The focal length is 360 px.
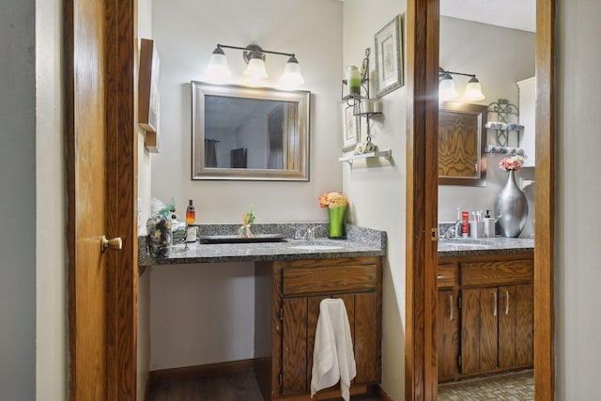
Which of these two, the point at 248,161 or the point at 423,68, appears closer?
the point at 423,68

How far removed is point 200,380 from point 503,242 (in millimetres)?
2307

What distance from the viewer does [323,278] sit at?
79.7 inches

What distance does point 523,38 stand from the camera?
3111 millimetres

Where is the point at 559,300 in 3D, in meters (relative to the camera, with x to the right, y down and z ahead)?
(0.72, 0.28, 1.00)

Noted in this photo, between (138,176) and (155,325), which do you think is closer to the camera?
(138,176)

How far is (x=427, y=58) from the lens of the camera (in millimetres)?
1832

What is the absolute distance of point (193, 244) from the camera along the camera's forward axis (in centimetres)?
231

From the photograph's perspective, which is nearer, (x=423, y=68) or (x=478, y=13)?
(x=423, y=68)

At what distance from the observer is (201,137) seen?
2490 mm

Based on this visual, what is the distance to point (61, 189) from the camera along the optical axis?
76 cm

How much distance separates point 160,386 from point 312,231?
1407mm

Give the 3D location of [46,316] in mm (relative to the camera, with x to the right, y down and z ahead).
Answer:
(-470, 214, 669)

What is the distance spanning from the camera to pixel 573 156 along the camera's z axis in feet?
3.17

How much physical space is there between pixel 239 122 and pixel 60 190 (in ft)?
6.24

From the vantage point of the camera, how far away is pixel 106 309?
4.33 ft

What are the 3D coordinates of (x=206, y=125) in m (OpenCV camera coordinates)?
(-0.65, -0.52, 2.51)

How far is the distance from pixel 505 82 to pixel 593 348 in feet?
9.10

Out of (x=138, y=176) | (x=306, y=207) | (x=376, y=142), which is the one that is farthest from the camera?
(x=306, y=207)

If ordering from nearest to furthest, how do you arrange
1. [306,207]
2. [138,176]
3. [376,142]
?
1. [138,176]
2. [376,142]
3. [306,207]

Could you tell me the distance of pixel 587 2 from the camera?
93 centimetres

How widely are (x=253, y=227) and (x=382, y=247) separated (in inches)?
36.6

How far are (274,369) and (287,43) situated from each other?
86.0 inches
